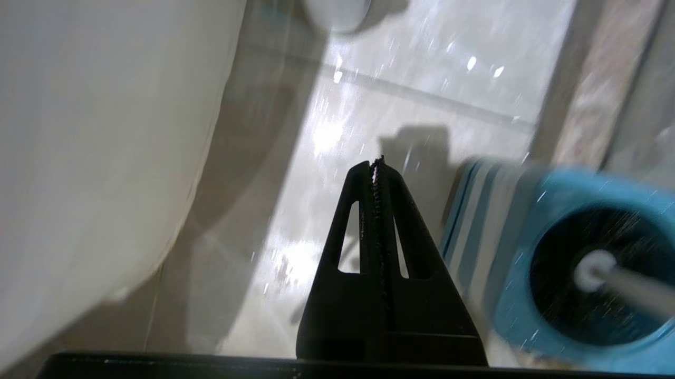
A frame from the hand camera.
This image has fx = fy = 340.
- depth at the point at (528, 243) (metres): 0.178
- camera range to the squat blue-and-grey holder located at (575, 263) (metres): 0.185
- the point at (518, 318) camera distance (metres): 0.181
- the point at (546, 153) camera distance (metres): 0.312
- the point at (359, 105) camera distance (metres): 0.342
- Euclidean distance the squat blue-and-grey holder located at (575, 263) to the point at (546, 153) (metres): 0.159
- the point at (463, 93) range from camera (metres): 0.335
